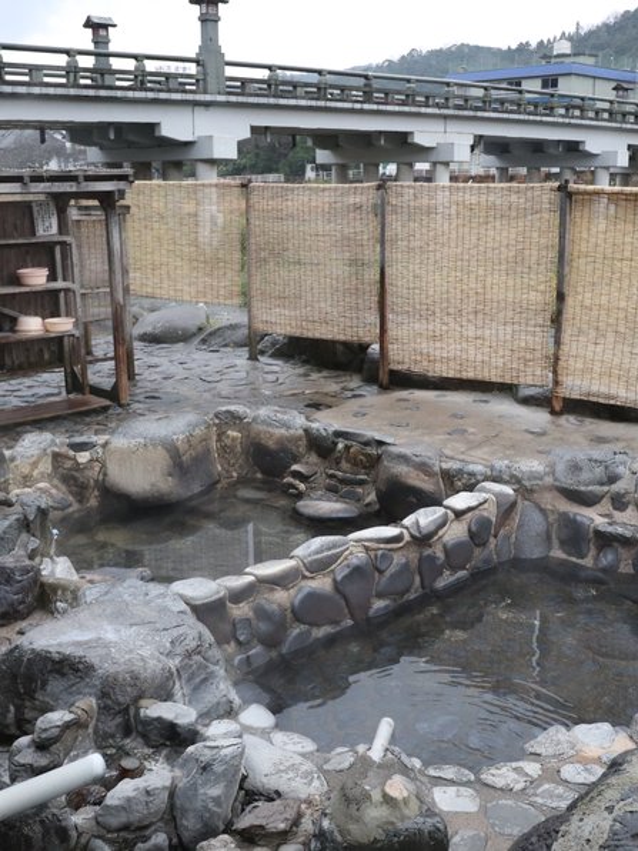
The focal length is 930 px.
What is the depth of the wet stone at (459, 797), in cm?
412.9
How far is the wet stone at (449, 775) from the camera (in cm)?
439.1
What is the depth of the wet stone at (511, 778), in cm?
432.4
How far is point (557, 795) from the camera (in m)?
4.164
